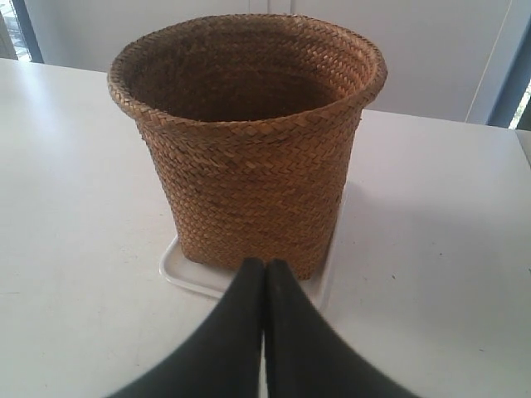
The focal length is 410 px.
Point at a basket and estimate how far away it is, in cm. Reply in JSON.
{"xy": [250, 158], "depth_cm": 33.5}
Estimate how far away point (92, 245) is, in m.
0.521
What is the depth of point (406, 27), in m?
0.950
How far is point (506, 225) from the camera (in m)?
0.546
